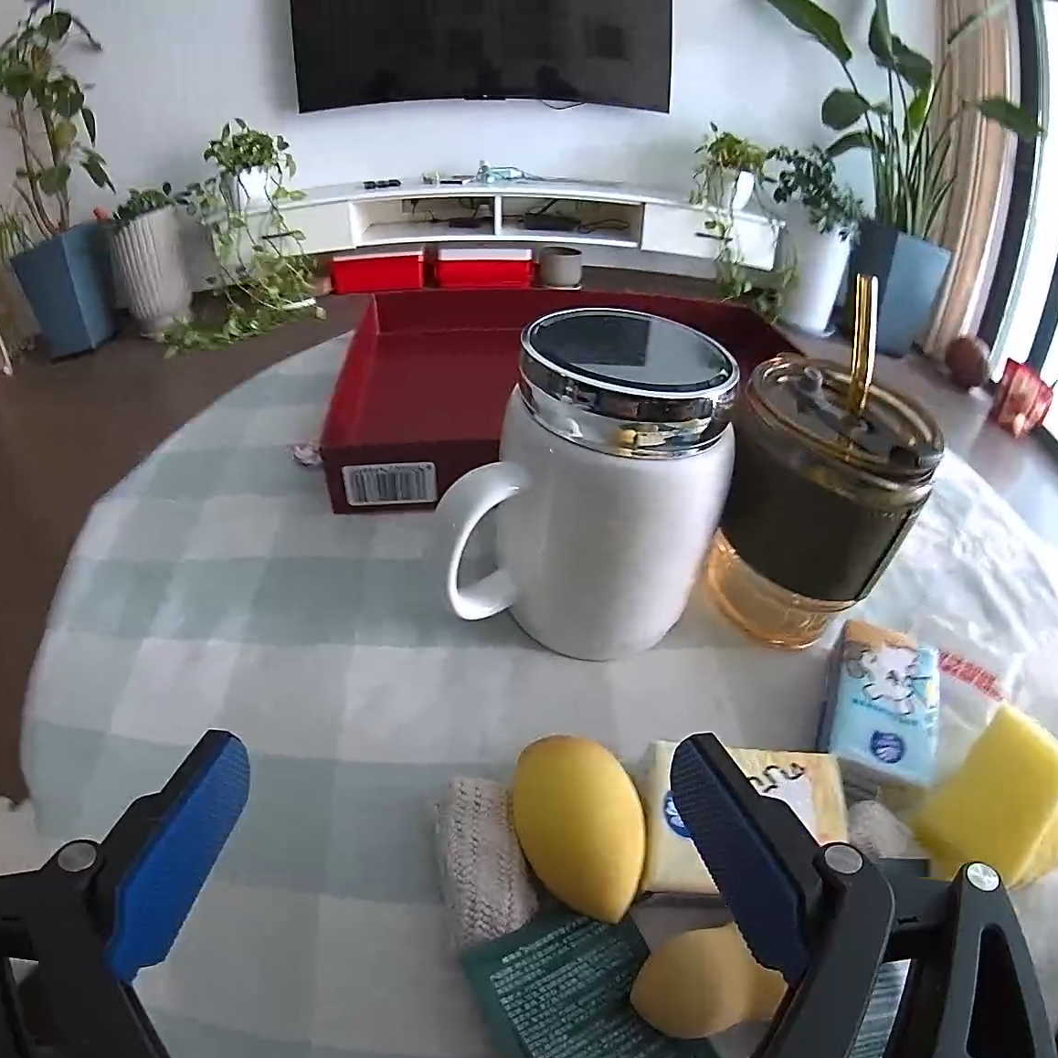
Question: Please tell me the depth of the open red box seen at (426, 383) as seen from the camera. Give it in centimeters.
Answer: 35.2

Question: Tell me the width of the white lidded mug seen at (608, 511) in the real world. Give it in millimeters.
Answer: 74

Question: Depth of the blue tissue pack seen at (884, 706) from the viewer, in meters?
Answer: 0.161

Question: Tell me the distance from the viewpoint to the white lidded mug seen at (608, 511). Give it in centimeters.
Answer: 16.4

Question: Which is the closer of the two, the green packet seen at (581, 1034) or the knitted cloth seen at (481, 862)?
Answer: green packet

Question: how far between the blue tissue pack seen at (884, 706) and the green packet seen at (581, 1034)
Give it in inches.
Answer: 6.0

